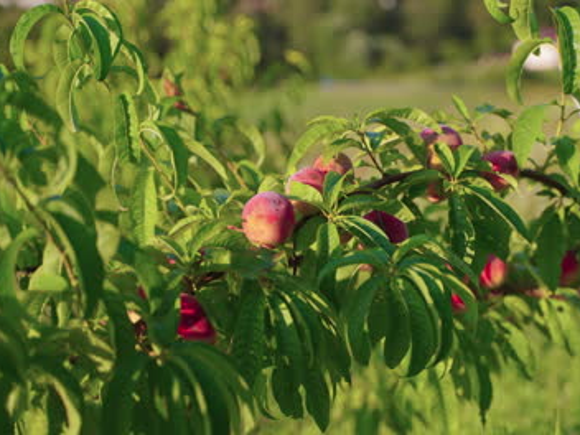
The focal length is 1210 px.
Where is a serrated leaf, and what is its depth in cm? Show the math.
Location: (249, 333)
Endpoints: (247, 383), (252, 284)
Apparent size = √((252 - 247)² + (383 - 284)²) = 99 px
Actual size ≈ 10.6 cm
Distance from the camera = focal length · actual size / apparent size = 1210 · 10.6 / 99 = 129.6 cm
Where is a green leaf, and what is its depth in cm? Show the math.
Location: (81, 251)
Endpoints: (63, 201), (96, 307)
Apparent size = √((96 - 63)² + (307 - 201)²) = 111 px
Actual size ≈ 10.2 cm
Distance from the camera = focal length · actual size / apparent size = 1210 · 10.2 / 111 = 111.2 cm
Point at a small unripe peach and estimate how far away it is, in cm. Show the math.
Location: (267, 219)
Endpoints: (261, 244), (274, 191)
Apparent size = √((274 - 261)² + (244 - 191)²) = 55 px
Actual size ≈ 6.3 cm
Distance from the camera = focal length · actual size / apparent size = 1210 · 6.3 / 55 = 138.6 cm
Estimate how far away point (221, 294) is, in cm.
137.7
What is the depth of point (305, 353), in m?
1.34
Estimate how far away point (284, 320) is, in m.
1.31
